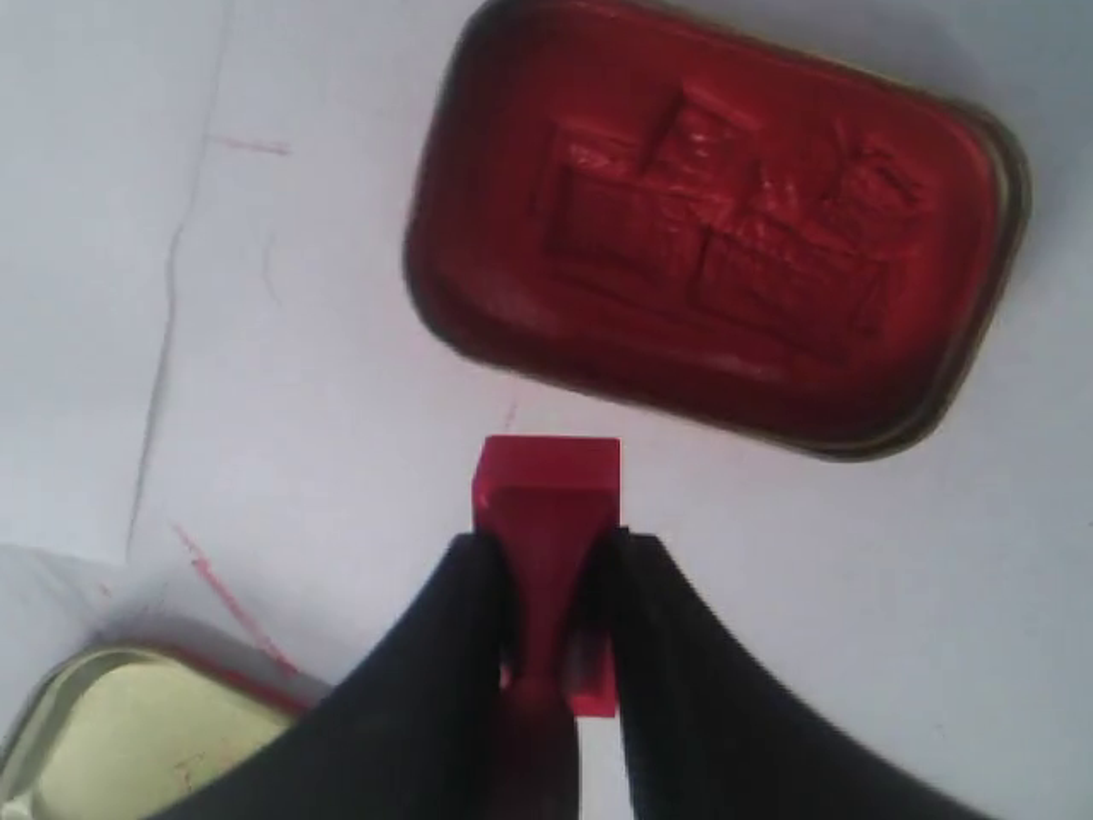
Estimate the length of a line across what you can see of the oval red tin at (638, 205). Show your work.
Physical span ≈ 13.6 cm
Edge pixels: (429, 144), (991, 308)
Span in the image = √((991 - 429)² + (308 - 144)²) = 585 px
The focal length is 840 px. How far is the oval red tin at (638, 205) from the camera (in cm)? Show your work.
Depth = focal length · physical span / span in the image = 840 · 13.6 / 585 = 19.5 cm
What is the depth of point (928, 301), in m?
0.205
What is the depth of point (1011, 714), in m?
0.240
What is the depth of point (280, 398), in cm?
21.0
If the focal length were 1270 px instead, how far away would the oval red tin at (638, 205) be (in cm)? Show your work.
Depth = focal length · physical span / span in the image = 1270 · 13.6 / 585 = 29.5 cm
